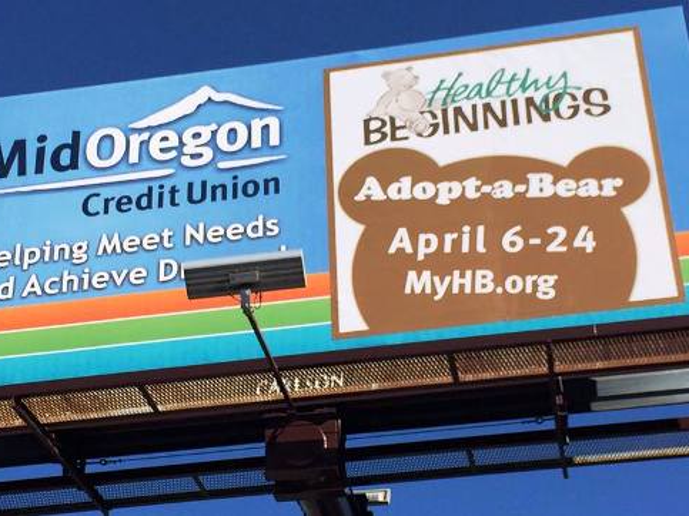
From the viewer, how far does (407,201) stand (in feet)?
40.8

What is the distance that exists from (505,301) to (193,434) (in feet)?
9.80

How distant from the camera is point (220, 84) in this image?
1367 cm

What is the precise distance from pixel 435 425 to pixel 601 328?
1.81m

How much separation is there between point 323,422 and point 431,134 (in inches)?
109

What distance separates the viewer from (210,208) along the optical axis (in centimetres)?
1282

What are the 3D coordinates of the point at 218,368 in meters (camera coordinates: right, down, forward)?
(-1.00, 0.88, 11.57)

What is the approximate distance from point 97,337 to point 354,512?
2608mm

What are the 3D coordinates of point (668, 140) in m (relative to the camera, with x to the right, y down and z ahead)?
(2.71, -0.99, 12.23)

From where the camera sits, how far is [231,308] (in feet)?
40.1

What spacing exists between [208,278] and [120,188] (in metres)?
3.61

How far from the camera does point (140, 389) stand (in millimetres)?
11740

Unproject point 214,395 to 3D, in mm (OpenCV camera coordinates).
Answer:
(-1063, 1127, 11898)

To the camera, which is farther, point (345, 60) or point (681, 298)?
point (345, 60)

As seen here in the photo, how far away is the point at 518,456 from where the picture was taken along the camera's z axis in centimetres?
1202

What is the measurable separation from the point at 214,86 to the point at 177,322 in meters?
2.64

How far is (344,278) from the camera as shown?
12.1 meters

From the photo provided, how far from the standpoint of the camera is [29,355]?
1226 centimetres

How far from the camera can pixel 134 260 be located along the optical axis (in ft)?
41.4
